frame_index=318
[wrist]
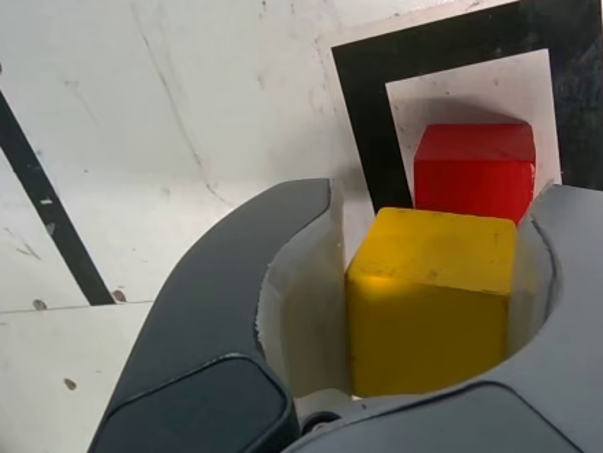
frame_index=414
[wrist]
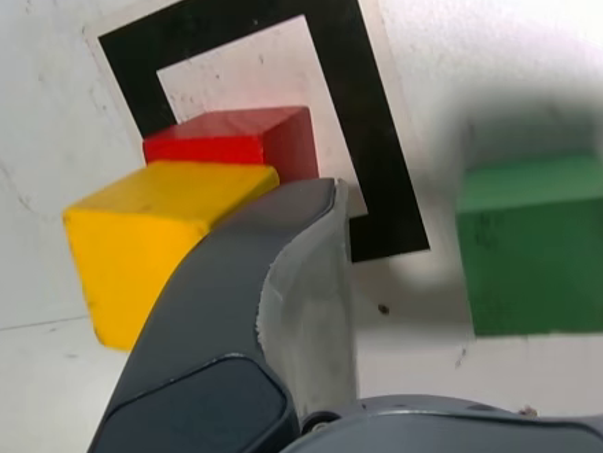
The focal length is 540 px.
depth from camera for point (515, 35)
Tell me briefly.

Close to 6.0 inches.

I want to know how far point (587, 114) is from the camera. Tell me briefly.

Depth: 6.1 inches.

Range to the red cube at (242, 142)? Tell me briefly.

Approximately 6.1 inches.

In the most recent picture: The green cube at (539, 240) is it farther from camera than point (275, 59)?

nope

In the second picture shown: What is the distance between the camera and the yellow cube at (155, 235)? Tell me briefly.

About 5.0 inches from the camera.

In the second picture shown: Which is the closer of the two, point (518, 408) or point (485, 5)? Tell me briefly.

Point (485, 5) is closer to the camera.

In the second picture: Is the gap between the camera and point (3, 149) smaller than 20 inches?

yep

